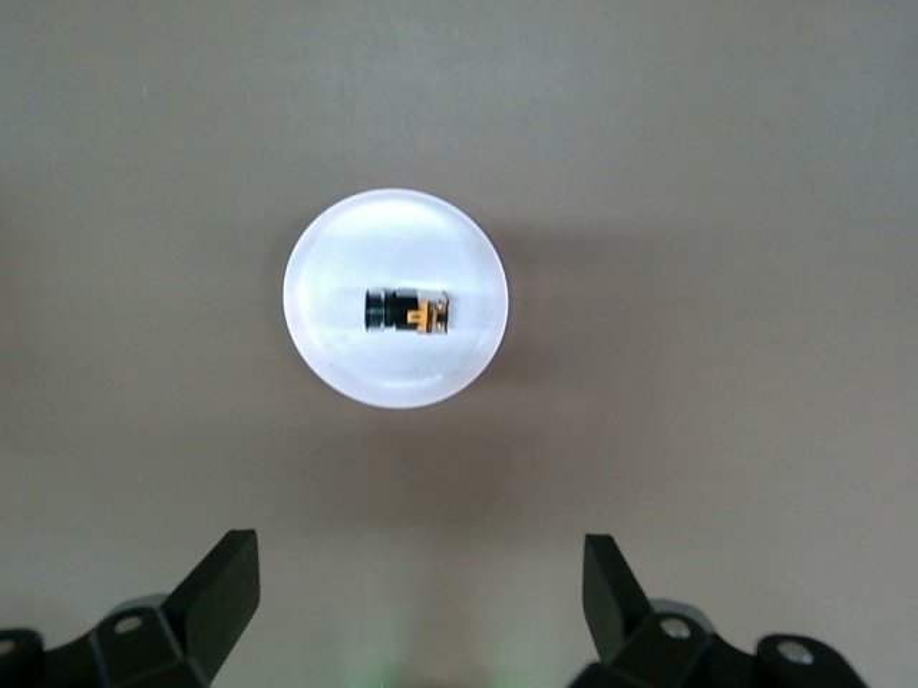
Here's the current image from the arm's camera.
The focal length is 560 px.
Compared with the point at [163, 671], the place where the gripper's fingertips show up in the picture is higher.
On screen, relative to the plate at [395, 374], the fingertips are lower.
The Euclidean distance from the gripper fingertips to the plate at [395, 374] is 13.3 inches.
